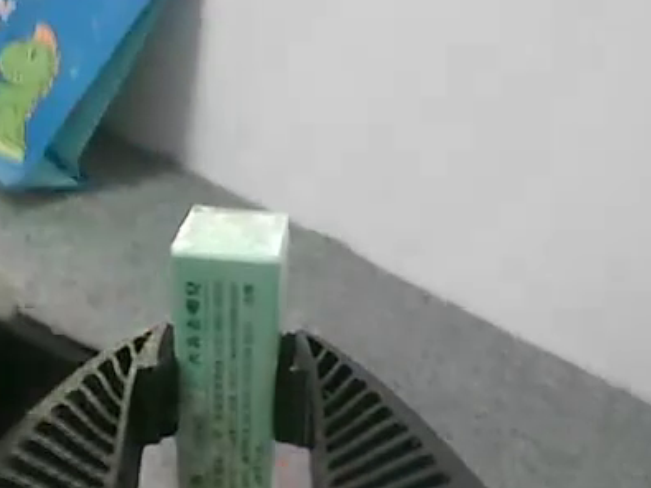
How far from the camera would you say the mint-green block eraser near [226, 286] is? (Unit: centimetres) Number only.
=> 11.3
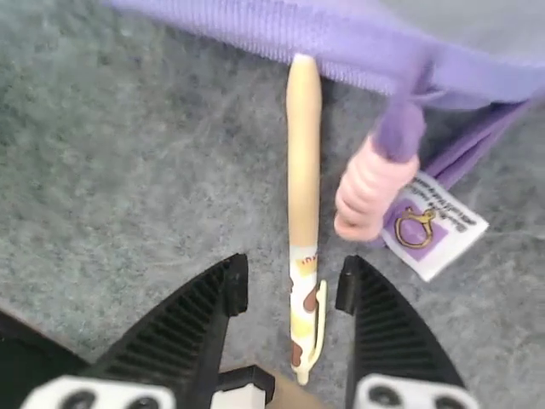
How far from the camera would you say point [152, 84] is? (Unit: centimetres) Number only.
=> 13.0
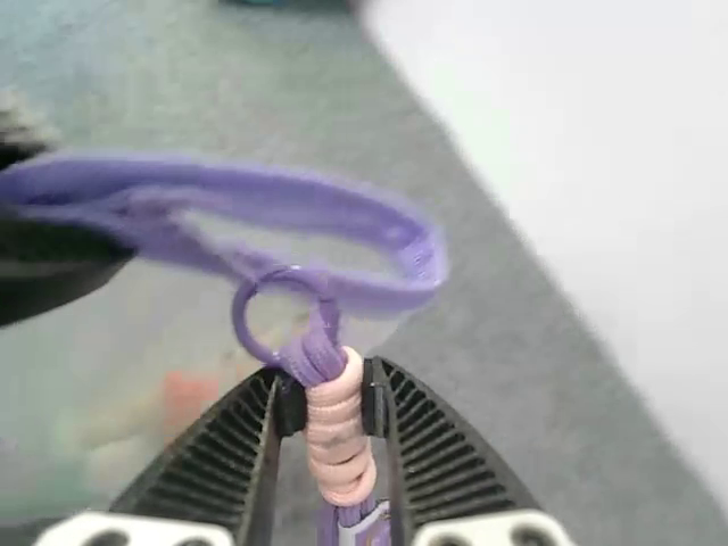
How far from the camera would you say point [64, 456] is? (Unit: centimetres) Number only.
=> 26.0
